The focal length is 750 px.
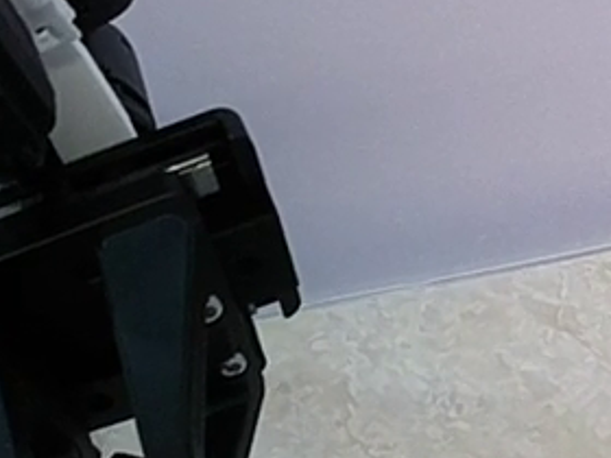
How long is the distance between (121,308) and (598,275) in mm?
599

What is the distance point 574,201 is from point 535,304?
5.32 inches

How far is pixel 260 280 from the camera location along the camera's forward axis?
0.607ft

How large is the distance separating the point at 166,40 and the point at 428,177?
263 mm

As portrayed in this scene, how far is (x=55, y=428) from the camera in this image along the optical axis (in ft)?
0.529

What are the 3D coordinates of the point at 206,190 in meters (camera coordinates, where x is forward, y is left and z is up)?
(0.169, 0.023, 0.009)

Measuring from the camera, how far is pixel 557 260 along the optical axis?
0.676m

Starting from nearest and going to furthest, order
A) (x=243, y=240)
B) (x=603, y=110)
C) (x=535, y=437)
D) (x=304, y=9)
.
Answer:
(x=243, y=240)
(x=535, y=437)
(x=304, y=9)
(x=603, y=110)

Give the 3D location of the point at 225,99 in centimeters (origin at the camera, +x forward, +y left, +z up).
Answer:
(59.5, 6.3, 10.5)

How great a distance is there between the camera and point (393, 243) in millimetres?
704

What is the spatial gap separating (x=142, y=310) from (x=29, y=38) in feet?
0.180

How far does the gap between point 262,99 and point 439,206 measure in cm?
20.0

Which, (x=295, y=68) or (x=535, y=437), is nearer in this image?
(x=535, y=437)

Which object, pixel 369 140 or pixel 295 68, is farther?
pixel 369 140

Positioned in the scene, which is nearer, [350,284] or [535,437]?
[535,437]

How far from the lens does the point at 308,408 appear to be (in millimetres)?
570

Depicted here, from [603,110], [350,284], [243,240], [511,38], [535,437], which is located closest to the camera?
[243,240]

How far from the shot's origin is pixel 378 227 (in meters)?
0.691

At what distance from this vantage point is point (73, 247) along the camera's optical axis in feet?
0.491

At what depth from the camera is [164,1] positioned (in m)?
0.540

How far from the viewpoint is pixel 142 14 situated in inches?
21.32

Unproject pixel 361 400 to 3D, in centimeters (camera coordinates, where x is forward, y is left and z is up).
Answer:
(57.3, -4.5, -13.3)

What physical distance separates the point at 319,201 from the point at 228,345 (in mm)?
501
